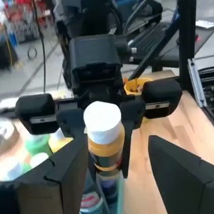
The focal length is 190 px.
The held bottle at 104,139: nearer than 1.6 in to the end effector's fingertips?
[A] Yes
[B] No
[A] Yes
